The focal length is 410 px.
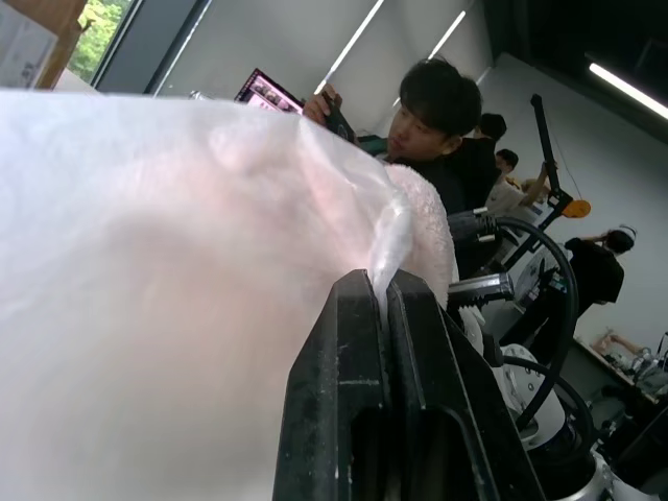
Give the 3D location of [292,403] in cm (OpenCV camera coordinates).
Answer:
(-0.6, 2.3, 6.2)

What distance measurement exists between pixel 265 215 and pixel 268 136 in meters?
0.026

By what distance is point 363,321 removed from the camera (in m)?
0.071

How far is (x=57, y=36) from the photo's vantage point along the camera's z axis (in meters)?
0.360

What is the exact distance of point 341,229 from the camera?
109mm

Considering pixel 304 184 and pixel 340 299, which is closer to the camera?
pixel 340 299

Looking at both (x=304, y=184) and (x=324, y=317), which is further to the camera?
(x=304, y=184)

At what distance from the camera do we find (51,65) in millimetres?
372

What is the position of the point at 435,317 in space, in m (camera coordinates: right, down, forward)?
(0.018, 0.011, 0.071)

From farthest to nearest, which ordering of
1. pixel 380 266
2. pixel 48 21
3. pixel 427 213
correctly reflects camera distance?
pixel 48 21 > pixel 427 213 > pixel 380 266

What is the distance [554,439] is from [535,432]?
0.055 feet

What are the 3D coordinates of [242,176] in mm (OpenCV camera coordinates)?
(-26, -22, 118)

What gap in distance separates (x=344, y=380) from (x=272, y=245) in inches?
2.23

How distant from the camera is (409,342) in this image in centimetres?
6.5

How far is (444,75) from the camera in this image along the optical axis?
96.4 cm

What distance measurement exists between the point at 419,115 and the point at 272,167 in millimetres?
931

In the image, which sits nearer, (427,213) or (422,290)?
(422,290)

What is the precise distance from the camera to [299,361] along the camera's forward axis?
69 mm

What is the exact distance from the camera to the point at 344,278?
84mm

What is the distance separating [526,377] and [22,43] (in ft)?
1.585

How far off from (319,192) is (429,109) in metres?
0.936

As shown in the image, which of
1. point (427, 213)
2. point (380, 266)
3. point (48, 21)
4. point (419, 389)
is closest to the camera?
point (419, 389)

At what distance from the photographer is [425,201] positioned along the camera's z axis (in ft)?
0.394
